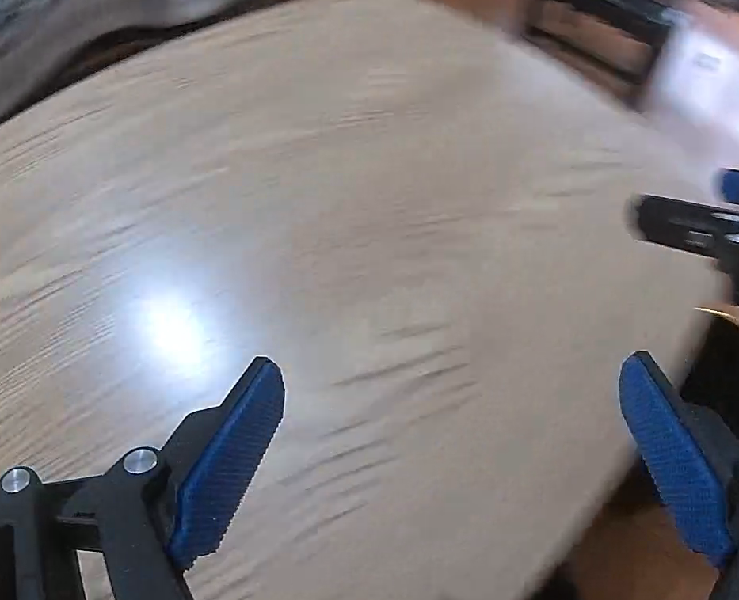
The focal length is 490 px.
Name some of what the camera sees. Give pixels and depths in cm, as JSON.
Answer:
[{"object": "wooden table", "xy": [302, 207], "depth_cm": 30.7}]

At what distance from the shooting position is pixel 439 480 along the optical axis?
22.1cm

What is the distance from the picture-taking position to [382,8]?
47.0 cm

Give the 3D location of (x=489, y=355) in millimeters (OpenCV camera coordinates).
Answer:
(64, 31, 258)

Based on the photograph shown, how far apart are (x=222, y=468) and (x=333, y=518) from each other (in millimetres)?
140

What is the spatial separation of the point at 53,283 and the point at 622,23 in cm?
139.9

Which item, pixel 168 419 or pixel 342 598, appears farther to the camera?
pixel 168 419

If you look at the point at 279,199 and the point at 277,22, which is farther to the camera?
the point at 277,22

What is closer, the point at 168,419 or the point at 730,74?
the point at 168,419

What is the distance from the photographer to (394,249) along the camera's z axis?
292 mm

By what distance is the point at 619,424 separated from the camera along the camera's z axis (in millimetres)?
235

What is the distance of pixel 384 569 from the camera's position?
7.77 inches

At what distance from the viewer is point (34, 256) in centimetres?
27.4

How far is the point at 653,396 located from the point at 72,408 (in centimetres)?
26.5

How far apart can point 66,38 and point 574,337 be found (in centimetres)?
84.4

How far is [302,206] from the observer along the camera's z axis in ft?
1.011

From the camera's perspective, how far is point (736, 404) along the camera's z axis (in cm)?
53.8

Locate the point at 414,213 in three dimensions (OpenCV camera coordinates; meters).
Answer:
(0.029, -0.056, 0.309)
